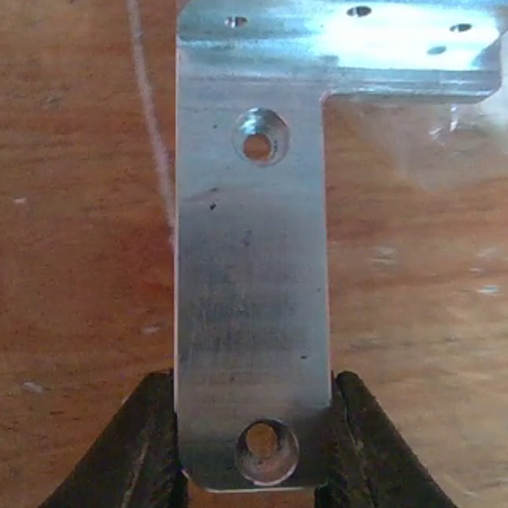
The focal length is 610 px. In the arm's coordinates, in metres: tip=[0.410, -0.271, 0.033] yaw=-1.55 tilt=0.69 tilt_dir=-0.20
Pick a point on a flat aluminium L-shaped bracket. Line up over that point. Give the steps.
Flat aluminium L-shaped bracket: at (278, 226)
Going straight down, the gripper lands at: (253, 401)
Gap right in the image ≈ 0.000 m
Gap up in the image ≈ 0.024 m
Image right, in the arm's axes = (cos(yaw), sin(yaw)) = (cos(-1.55), sin(-1.55)) = (0.021, -1.000)
Image up, in the arm's axes = (-sin(yaw), cos(yaw)) = (1.000, 0.021)
Move = gap right × image right + gap up × image up = 0.000 × (0.021, -1.000) + 0.024 × (1.000, 0.021) = (0.024, 0.001) m
New position = tip + move = (0.410, -0.271) + (0.024, 0.001) = (0.434, -0.270) m
Distance to move = √(0.024² + 0.001²) = 0.024 m
Lined up before the move (within 0.02 m)? 0.024 ≥ 0.02, so no
